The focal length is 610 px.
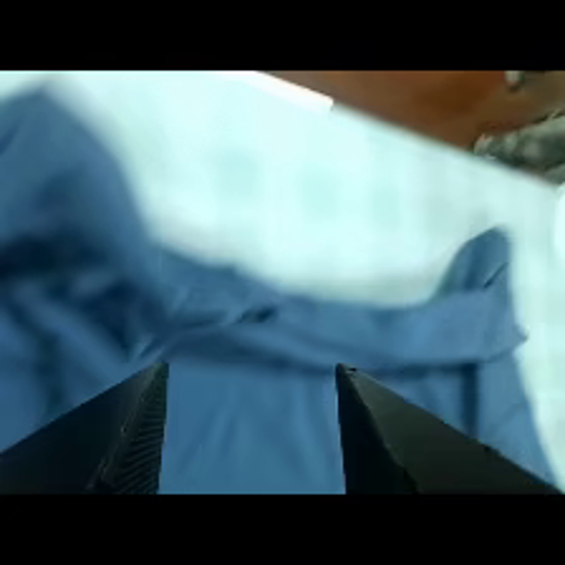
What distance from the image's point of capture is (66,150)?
31.5 centimetres

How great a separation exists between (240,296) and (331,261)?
3.55 inches

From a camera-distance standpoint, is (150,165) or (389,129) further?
(389,129)

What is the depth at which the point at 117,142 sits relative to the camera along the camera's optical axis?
0.340m

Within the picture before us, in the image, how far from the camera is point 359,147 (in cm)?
47.3

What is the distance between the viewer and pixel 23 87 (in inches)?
11.96

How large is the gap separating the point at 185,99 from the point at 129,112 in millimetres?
41

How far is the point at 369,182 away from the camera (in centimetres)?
47.8

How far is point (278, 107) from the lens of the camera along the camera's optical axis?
0.421m

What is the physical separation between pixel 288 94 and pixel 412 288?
0.190 metres

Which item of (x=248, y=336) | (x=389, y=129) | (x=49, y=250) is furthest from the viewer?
(x=389, y=129)

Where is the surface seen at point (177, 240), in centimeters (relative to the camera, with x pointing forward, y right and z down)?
(36.4, -5.1, -3.1)

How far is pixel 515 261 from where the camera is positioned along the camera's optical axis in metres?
0.614

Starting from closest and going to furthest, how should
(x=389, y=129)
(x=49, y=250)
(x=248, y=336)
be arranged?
(x=49, y=250) → (x=248, y=336) → (x=389, y=129)

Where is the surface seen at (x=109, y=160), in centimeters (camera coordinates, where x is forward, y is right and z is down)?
(33.3, -8.4, -7.3)

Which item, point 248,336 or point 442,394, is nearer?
point 248,336

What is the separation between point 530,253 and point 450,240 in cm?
14.4

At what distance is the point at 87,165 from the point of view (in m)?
0.322

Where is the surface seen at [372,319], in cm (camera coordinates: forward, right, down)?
(46.6, 8.3, 2.1)

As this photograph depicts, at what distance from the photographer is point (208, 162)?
38.1 cm

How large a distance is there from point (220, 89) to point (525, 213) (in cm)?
38.9

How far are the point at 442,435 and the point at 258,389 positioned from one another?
31.1 centimetres

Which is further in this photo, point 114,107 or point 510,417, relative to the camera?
point 510,417
